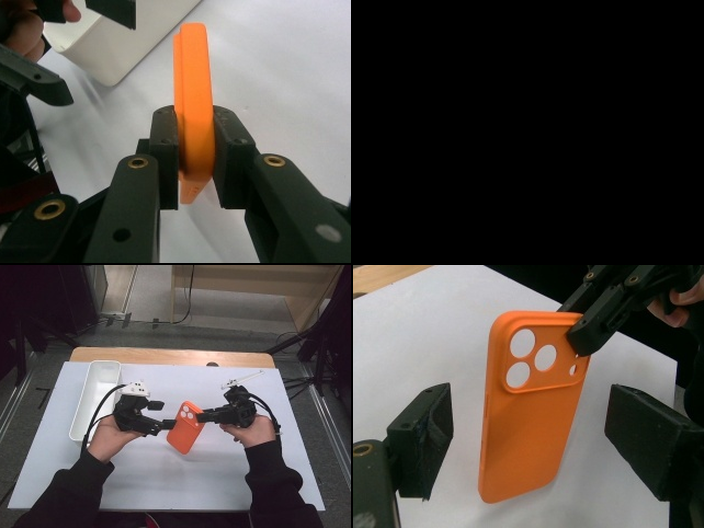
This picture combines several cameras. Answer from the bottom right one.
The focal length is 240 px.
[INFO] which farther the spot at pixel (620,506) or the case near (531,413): The spot at pixel (620,506).
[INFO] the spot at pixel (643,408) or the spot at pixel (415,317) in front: The spot at pixel (643,408).
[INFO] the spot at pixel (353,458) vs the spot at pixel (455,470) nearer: The spot at pixel (353,458).
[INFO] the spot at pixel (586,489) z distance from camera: 26.3 centimeters.
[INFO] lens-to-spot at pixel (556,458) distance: 20.9 centimeters.
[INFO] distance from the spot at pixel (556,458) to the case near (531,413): 6.4 centimeters.
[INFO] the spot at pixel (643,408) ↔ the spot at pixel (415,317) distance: 35.7 centimeters.
